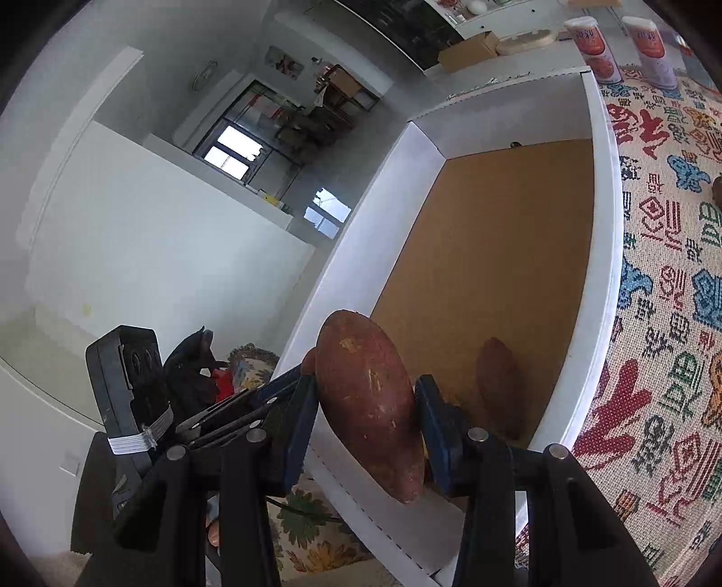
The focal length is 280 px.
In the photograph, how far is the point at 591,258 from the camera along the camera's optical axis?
11.5 cm

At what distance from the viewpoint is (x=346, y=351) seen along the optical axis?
0.11m

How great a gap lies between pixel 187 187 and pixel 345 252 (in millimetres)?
1827

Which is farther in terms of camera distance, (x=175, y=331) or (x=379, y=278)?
(x=175, y=331)

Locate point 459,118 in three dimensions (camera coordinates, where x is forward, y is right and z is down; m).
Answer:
(0.320, 0.139, -0.282)

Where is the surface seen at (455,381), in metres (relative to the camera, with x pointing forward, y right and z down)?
(0.257, 0.088, 0.069)

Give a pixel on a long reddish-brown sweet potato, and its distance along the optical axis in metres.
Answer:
[368, 402], 0.100 metres

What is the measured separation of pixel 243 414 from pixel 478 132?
0.45 meters

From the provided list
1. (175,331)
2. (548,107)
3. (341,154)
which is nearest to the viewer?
(548,107)

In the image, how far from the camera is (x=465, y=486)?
0.217 feet

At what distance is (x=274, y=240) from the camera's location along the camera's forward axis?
1986 mm

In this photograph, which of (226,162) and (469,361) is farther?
(226,162)

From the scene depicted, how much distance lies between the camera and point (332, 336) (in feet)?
0.37

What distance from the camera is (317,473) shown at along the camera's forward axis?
199 mm

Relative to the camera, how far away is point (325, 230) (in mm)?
2350

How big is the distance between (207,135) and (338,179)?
3.18 m

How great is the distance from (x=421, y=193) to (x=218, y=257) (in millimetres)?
1794

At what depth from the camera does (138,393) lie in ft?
0.33
